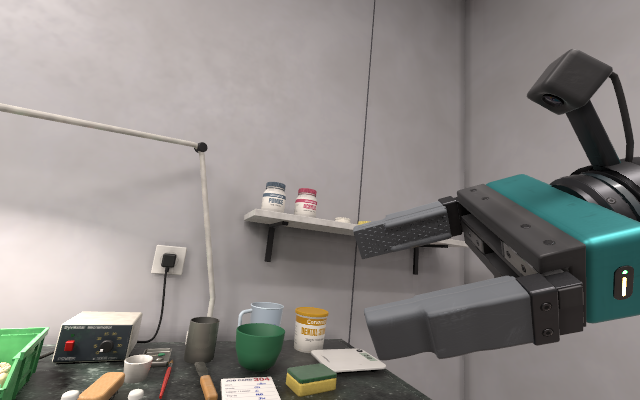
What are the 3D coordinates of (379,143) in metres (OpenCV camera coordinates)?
(0.263, -0.249, 1.238)

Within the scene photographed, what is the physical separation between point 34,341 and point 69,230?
0.379 m

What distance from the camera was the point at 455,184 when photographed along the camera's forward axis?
139.1cm

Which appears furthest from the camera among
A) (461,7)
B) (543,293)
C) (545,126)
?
(461,7)

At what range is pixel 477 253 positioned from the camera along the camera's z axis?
8.20 inches

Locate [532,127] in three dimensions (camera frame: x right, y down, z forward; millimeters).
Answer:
(877, -299, 1156)

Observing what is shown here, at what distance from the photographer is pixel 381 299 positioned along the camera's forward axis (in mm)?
1133

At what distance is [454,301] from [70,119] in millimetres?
812

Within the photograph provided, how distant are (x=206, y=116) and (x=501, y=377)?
1485 mm

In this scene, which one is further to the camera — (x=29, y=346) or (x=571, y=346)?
(x=571, y=346)

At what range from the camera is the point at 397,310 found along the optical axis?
138mm

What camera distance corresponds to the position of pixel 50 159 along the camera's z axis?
30.57 inches

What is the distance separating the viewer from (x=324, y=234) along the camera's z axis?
1073 millimetres

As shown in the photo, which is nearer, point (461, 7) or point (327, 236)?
point (327, 236)

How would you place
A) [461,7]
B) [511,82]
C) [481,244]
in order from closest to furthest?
1. [481,244]
2. [511,82]
3. [461,7]

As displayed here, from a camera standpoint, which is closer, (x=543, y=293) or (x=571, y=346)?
(x=543, y=293)

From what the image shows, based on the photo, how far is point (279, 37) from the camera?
1113mm

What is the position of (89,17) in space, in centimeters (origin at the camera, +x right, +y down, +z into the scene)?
(-70.8, -56.0, 86.1)

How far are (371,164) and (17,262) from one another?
1.154 metres

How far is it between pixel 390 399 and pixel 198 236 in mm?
689

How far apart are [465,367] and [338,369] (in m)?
0.900

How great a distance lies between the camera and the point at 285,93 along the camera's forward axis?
108.9cm

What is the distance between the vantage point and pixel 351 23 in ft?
4.162
